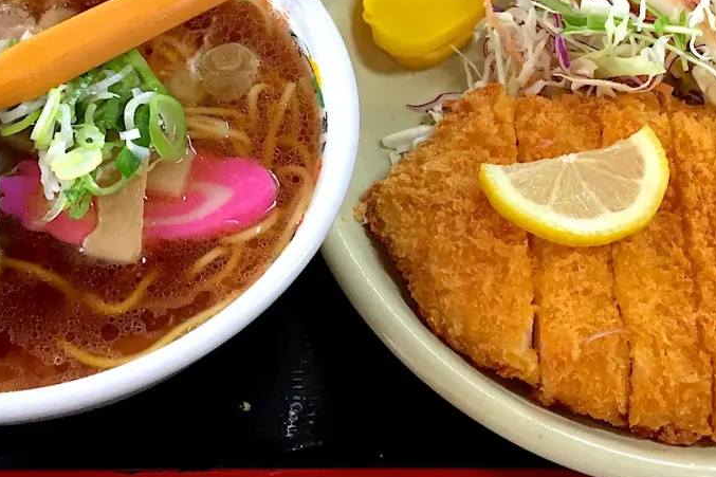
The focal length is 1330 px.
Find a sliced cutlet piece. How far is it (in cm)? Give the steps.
Position in the image: (659, 300)
Opposite edges: (634, 97), (678, 443)
Size in the image = √((678 - 634)² + (443 - 97)²) = 349 px
Real size ≈ 10.3 cm
Distance from the camera = focal length × real size / size in the image = 1330 × 10.3 / 349 = 39.3 cm
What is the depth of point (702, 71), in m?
0.463
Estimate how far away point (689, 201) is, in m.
0.417
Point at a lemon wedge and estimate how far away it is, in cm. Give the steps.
Position in the image: (584, 191)
Opposite edges: (493, 204), (666, 179)
Size in the image = √((666 - 493)² + (204 - 179)²) = 175 px
Real size ≈ 5.3 cm
Distance from the camera = focal length × real size / size in the image = 1330 × 5.3 / 175 = 40.3 cm
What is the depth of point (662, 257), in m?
0.406
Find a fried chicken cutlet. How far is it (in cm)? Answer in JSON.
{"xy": [650, 293], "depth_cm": 39.5}
